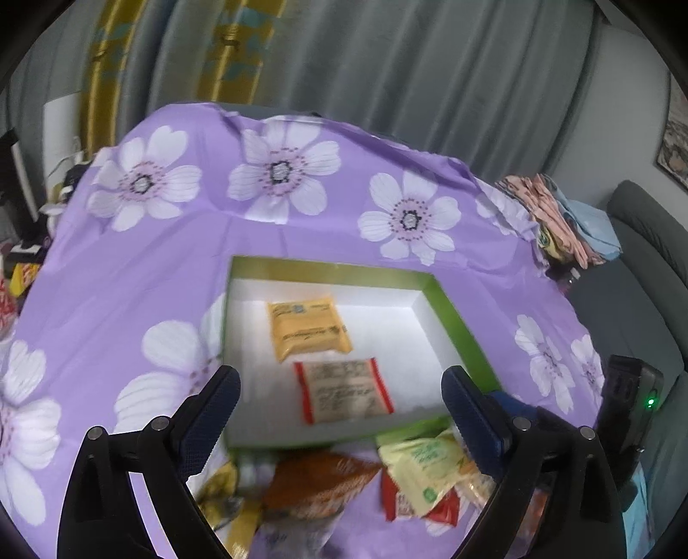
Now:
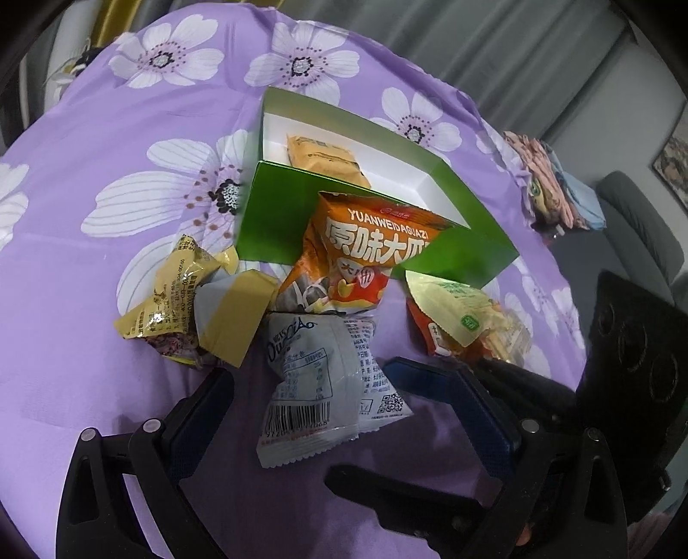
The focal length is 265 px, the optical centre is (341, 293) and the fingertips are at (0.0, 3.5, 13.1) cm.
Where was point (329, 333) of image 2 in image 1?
[293, 542]
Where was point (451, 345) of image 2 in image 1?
[412, 512]
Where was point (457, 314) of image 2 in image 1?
[420, 487]
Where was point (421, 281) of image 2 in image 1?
[395, 450]
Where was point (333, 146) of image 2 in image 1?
[311, 306]
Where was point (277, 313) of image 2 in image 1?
[267, 510]
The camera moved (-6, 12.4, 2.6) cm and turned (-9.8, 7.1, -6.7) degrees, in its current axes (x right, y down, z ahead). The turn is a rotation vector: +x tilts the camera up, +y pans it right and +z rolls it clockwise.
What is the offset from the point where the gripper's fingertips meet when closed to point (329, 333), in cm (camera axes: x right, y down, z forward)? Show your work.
In image 1: (293, 542)
Lens distortion: too large to triangulate
Depth ≈ 11.3 cm
Right of the camera = (x - centre x) × depth / focal length = (329 - 341) × 11.3 / 265 = -0.5 cm
Down from the camera = (y - centre y) × depth / focal length = (333 - 293) × 11.3 / 265 = 1.7 cm
Offset = (right, down, depth) - fingertips = (-0.5, 1.7, 11.3) - (0.0, 3.5, 13.1) = (-0.5, -1.8, -1.8) cm
Is that point where the fingertips would close? no
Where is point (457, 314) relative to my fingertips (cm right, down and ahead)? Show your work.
In image 1: (420, 487)
Lens distortion: too large to triangulate
Depth ≈ 18.4 cm
Right of the camera ≈ 8.6 cm
Down from the camera ≈ 1.6 cm
Offset = (right, down, depth) - fingertips = (8.6, 1.6, 18.4) - (0.0, 3.5, 13.1) = (8.6, -1.9, 5.3) cm
Is that point where the fingertips would close? no
